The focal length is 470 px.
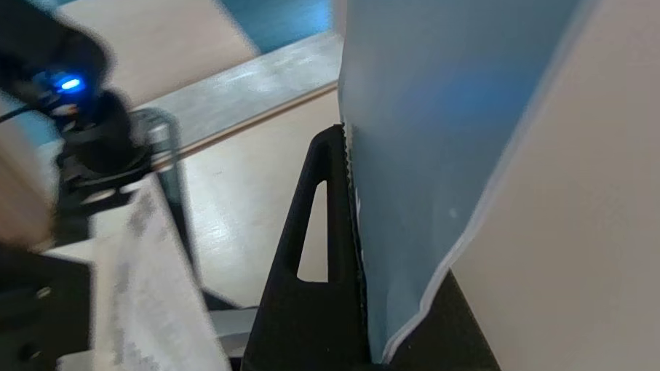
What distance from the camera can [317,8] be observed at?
1.598 meters

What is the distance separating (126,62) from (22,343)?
1.508 meters

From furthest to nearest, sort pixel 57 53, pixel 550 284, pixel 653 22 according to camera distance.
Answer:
1. pixel 550 284
2. pixel 57 53
3. pixel 653 22

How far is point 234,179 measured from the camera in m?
1.209

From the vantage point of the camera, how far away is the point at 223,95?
136.7 cm

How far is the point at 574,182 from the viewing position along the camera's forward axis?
497mm

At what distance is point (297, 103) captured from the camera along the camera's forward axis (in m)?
1.343

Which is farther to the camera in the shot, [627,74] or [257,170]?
[257,170]

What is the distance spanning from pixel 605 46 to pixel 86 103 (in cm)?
49.1

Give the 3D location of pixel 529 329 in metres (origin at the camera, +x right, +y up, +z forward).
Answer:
(0.280, -0.202, 0.680)

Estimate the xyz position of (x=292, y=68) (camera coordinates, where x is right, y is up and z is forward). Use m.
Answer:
(-0.115, 0.359, 1.423)

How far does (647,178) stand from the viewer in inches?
15.70

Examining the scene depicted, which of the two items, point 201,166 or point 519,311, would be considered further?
point 201,166

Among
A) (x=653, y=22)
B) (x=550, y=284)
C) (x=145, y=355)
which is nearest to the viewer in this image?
(x=145, y=355)

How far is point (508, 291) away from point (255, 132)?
807 millimetres

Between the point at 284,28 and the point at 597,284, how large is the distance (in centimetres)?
129.5

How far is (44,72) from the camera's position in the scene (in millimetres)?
428

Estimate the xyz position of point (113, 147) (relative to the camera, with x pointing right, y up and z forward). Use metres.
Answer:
(-0.243, 0.043, 0.510)

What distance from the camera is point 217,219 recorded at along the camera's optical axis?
114.3 cm

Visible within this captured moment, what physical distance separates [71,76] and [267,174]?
78.1 cm

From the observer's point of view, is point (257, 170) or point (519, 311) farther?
point (257, 170)

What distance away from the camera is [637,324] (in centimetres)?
46.0

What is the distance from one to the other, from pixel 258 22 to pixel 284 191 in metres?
0.716
